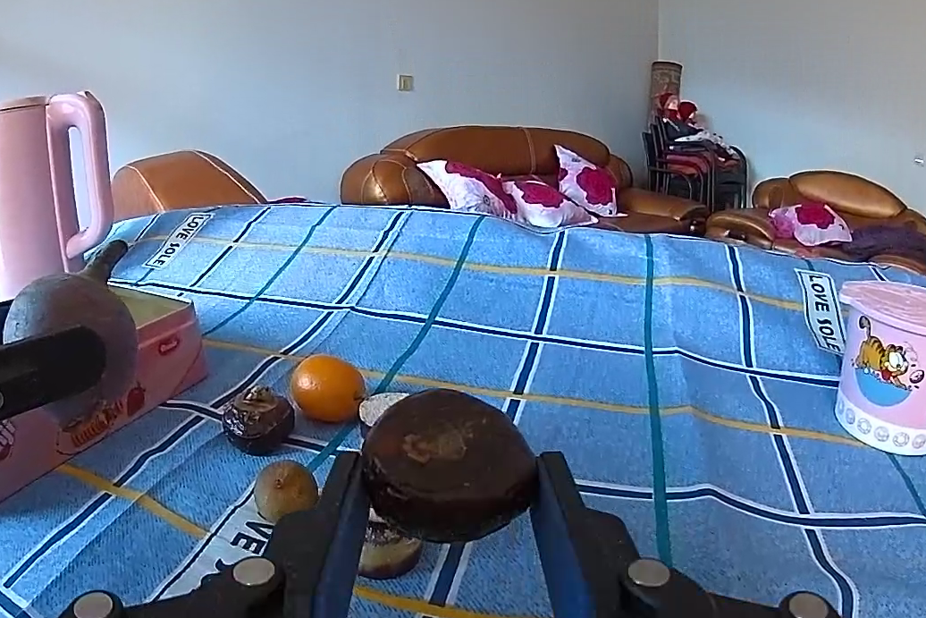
- In this frame rotated by 180 degrees, is the dark shrivelled fruit near 259,419 to the right or left of the dark brown round fruit near 448,465?
- right
- As a shutter curtain closes across the frame starting from the left, which is hidden last, the dark brown round fruit near 448,465 or the small yellowish fruit near 286,489?
- the dark brown round fruit
- Moving the small yellowish fruit near 286,489 the greatest distance sideways to touch a side border, which border, left or right, would it touch?
- right
